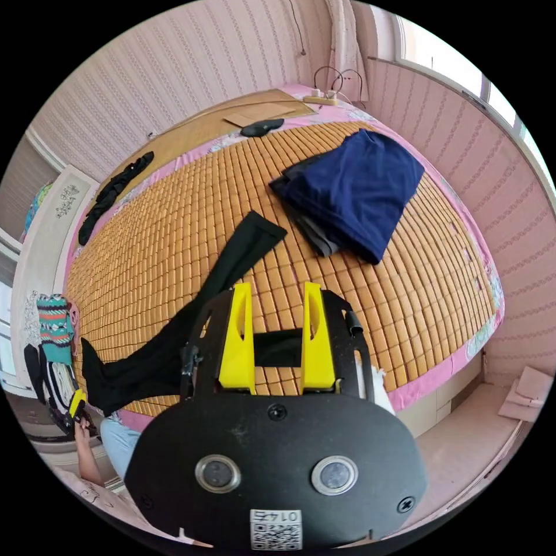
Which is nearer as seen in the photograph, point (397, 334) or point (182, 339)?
point (397, 334)

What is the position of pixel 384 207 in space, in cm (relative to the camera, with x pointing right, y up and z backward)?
(19.0, 12.6, -24.0)

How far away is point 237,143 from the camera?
0.423m

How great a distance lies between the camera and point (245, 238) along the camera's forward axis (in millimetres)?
287

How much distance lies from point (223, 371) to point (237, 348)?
13mm

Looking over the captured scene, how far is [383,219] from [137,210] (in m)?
0.710

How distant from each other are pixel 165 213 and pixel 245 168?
0.249 meters

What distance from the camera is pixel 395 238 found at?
0.247 metres

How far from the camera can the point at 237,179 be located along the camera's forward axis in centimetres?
35.4

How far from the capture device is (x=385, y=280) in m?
0.227

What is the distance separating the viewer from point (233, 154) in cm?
40.2

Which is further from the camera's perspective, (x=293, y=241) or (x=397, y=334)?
(x=293, y=241)

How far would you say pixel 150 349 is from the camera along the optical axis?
257mm

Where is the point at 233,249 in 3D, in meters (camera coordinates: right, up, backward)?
(-0.079, 0.050, -0.281)

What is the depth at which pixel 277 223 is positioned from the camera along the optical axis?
0.965ft

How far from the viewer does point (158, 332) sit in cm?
26.8

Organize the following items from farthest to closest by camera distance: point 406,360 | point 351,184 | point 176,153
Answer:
point 176,153
point 351,184
point 406,360

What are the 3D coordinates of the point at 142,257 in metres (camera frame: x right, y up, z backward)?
(-0.357, 0.056, -0.343)

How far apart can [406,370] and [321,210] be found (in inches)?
11.33

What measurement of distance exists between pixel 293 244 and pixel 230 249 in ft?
0.365

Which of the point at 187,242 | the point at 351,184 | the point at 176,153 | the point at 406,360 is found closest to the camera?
the point at 406,360

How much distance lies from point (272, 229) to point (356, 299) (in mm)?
184
